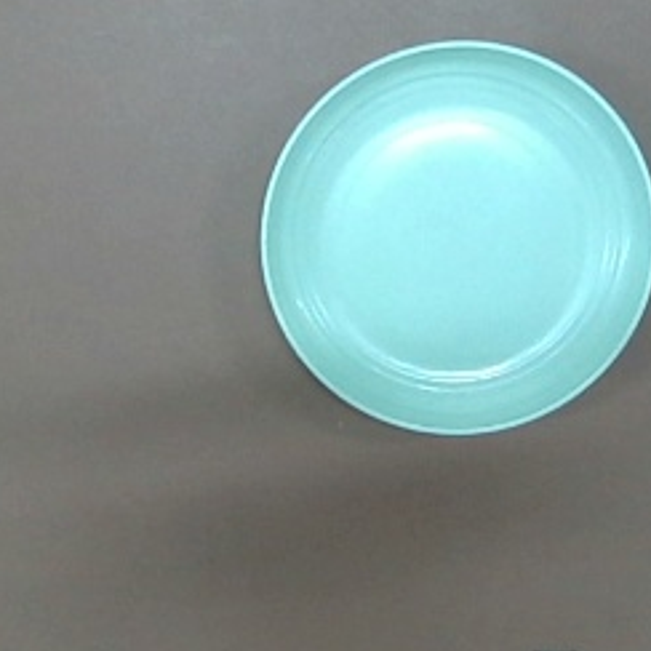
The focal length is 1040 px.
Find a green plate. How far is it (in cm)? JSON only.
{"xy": [460, 212], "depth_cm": 53.2}
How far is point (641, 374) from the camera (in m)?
0.545
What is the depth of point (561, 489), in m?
0.554
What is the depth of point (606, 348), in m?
0.523
